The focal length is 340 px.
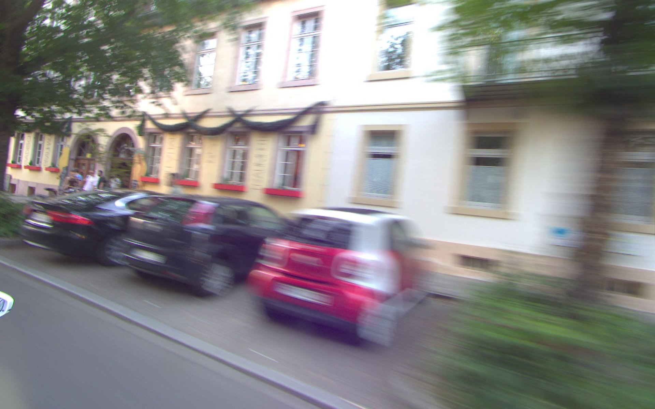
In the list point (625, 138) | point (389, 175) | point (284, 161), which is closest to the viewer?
point (625, 138)

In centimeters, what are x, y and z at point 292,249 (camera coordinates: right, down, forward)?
(-44, 42, 406)

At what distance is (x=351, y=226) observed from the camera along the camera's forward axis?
4.08 m

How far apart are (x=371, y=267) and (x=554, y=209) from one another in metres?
6.18

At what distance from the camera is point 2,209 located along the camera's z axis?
292 inches

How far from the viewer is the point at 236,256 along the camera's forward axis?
5396 mm

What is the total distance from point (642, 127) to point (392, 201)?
7.00m

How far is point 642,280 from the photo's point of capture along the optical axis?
681 cm

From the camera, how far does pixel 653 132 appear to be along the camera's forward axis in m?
2.57

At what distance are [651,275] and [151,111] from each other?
17.3 meters

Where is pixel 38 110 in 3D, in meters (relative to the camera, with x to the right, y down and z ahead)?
(-6.96, -2.38, 8.05)

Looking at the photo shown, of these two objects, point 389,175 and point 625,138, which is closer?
point 625,138

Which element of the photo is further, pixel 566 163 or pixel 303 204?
pixel 303 204

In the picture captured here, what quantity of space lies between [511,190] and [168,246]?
298 inches

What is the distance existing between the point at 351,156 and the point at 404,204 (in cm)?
218

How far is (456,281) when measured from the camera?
7.95 metres

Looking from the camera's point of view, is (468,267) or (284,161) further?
(284,161)

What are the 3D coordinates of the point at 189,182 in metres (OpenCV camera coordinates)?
(-5.41, -1.15, 13.04)

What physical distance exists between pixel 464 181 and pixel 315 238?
6.07 meters

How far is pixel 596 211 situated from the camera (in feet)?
8.87

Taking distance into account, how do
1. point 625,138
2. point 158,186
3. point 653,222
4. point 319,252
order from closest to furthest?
point 625,138 < point 319,252 < point 653,222 < point 158,186

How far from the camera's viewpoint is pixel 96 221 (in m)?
5.72

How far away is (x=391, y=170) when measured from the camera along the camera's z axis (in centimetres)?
985
